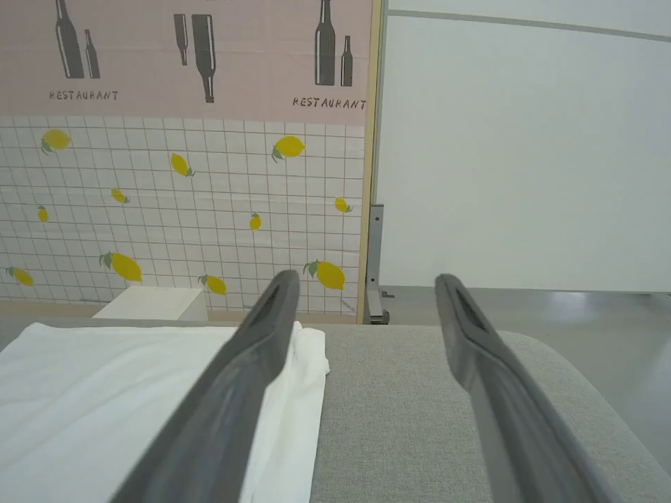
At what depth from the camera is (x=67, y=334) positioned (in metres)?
0.470

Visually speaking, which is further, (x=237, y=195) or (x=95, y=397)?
(x=237, y=195)

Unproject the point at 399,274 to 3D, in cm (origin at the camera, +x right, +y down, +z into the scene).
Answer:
(22.1, 8.1, 117.6)

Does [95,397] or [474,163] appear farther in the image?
[474,163]

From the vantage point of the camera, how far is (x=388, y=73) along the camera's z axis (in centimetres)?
93.9

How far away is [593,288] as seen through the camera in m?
1.160

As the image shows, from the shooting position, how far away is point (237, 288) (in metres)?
1.035

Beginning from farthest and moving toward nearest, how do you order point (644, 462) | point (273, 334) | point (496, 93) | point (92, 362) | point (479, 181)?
point (479, 181)
point (496, 93)
point (92, 362)
point (644, 462)
point (273, 334)

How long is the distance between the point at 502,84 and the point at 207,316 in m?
1.096

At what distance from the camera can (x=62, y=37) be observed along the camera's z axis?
791mm

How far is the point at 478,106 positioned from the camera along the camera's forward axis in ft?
3.150

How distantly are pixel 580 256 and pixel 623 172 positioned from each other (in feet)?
0.960

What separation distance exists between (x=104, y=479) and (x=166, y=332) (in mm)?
216

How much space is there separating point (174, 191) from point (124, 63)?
0.309 meters

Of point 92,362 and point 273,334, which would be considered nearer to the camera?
point 273,334

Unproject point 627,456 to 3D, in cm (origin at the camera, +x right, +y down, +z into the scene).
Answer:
(28.2, 19.9, 30.9)

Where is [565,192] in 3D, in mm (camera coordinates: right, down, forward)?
(721, -185, 1038)

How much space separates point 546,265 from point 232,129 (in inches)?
41.98

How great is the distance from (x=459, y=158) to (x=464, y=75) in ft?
0.746

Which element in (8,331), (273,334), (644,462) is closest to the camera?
(273,334)

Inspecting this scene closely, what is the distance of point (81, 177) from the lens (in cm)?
92.6

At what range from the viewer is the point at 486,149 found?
3.290 ft

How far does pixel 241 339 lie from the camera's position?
8.2cm
